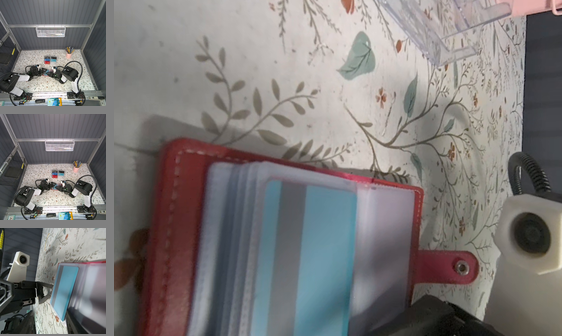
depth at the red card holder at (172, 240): 92mm
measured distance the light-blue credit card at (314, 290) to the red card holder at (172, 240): 54mm
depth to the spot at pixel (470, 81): 321mm
